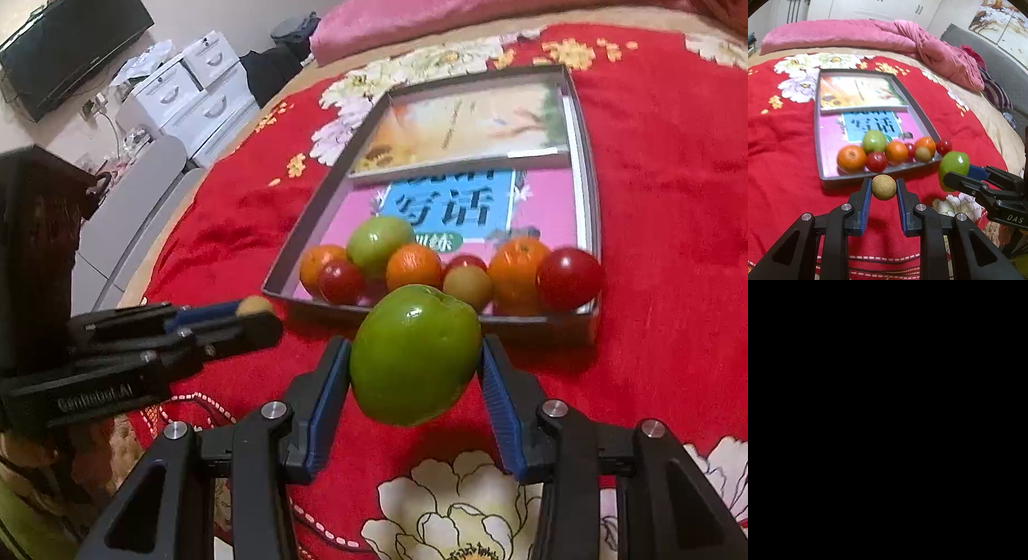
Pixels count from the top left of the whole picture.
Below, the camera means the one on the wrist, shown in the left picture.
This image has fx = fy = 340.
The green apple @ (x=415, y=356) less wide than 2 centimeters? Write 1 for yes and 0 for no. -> 0
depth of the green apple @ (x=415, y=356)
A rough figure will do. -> 10 centimeters
